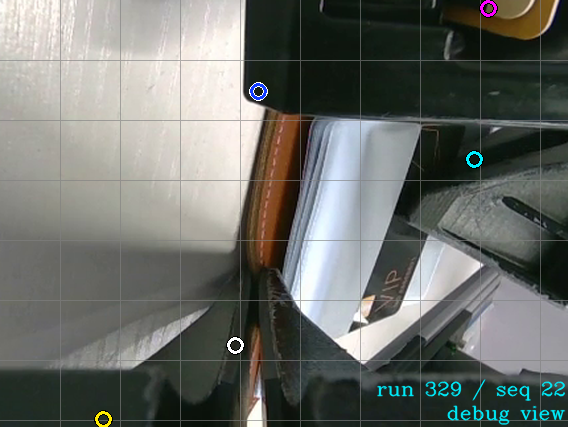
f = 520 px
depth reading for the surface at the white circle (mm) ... 90
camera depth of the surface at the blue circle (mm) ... 80
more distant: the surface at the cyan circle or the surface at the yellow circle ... surface at the cyan circle
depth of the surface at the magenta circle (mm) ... 77
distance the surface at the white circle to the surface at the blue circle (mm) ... 43
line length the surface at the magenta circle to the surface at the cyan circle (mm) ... 113
